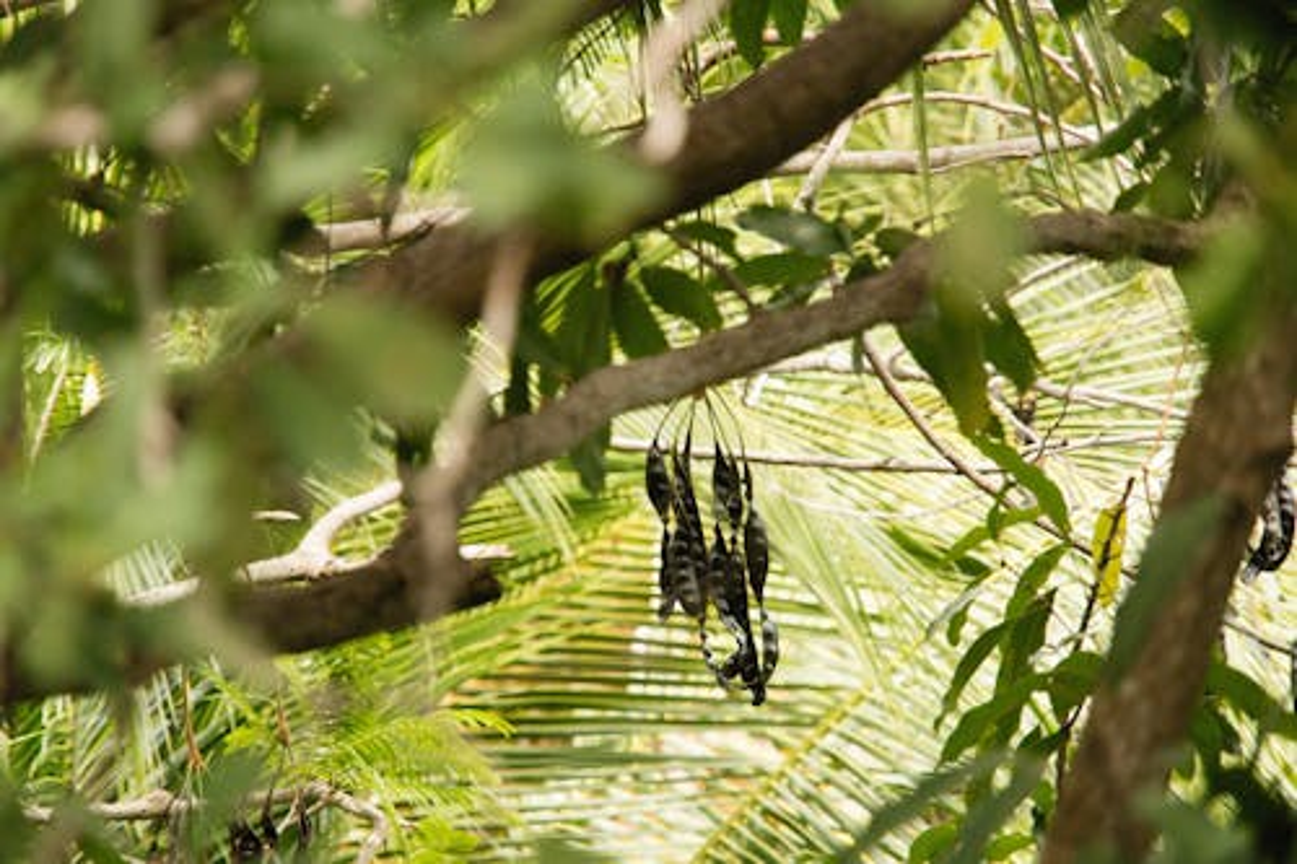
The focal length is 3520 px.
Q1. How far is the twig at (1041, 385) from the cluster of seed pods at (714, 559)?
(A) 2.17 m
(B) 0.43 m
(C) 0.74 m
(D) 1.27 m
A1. C

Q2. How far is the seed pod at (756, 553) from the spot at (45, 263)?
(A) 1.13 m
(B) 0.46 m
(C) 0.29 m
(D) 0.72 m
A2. D

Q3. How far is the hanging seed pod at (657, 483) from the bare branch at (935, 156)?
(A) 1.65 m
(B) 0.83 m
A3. B

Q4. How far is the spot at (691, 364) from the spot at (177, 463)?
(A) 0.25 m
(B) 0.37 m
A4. A

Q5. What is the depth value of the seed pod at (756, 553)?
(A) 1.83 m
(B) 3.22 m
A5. A

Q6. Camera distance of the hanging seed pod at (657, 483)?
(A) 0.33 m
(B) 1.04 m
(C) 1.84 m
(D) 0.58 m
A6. C

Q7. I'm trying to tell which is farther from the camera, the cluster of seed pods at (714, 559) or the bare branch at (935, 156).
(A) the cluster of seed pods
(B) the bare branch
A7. B

